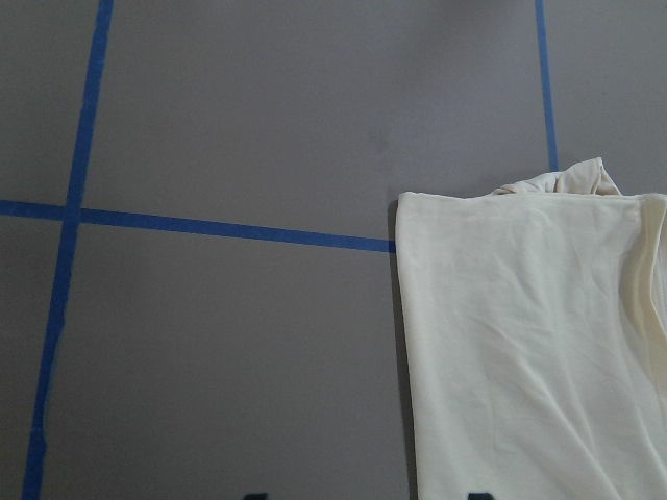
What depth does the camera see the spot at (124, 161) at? The camera is 33.9cm from the spot at (124, 161).
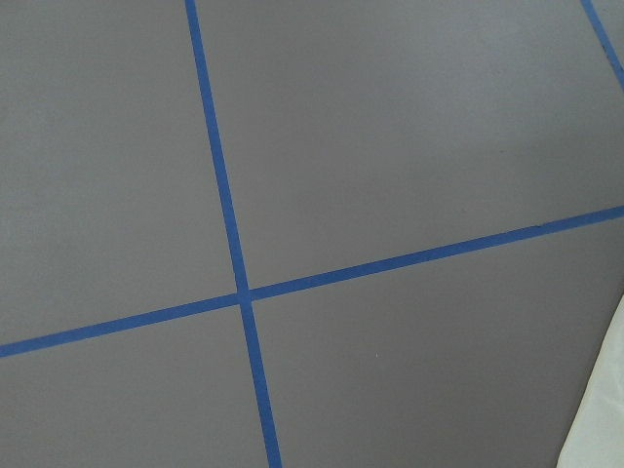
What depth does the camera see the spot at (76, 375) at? The camera is 36.7cm from the spot at (76, 375).
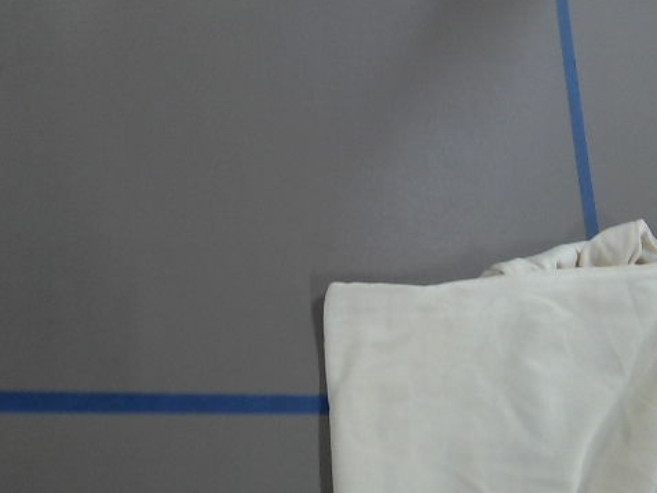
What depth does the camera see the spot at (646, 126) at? The camera is 44.4cm from the spot at (646, 126).
